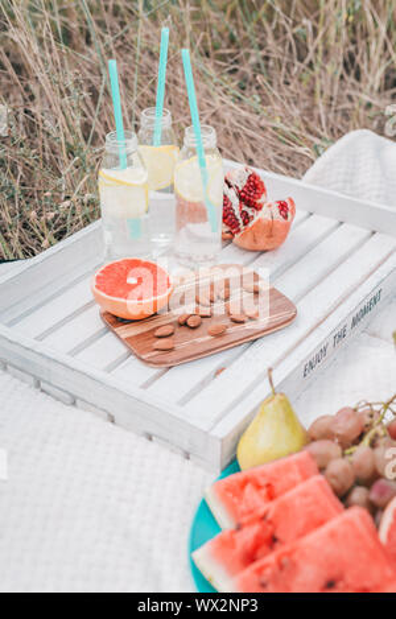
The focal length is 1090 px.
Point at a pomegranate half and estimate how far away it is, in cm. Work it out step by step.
Pixel: (254, 213)
Edge pixels: (229, 172), (276, 247)
Size in the image = sqrt((276 - 229)^2 + (247 - 172)^2) = 89 px
True size ≈ 9.9 cm
Distance = focal length * true size / size in the image = 1090 * 9.9 / 89 = 121.2 cm
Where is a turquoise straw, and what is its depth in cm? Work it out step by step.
Pixel: (198, 137)
Edge pixels: (184, 49), (214, 231)
Size in the image = sqrt((214 - 184)^2 + (231 - 49)^2) = 184 px
True size ≈ 19.4 cm
Distance = focal length * true size / size in the image = 1090 * 19.4 / 184 = 114.9 cm
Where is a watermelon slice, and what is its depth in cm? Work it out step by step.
Pixel: (267, 531)
Edge pixels: (202, 572), (331, 491)
Size in the image = sqrt((331 - 202)^2 + (572 - 491)^2) = 152 px
True size ≈ 11.9 cm
Distance = focal length * true size / size in the image = 1090 * 11.9 / 152 = 85.3 cm
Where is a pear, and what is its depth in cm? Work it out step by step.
Pixel: (271, 432)
Edge pixels: (243, 470), (289, 401)
Size in the image = sqrt((289 - 243)^2 + (470 - 401)^2) = 83 px
True size ≈ 7.0 cm
Distance = focal length * true size / size in the image = 1090 * 7.0 / 83 = 91.9 cm
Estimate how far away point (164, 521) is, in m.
0.926
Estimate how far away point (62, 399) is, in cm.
104.2
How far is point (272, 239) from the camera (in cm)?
120.5
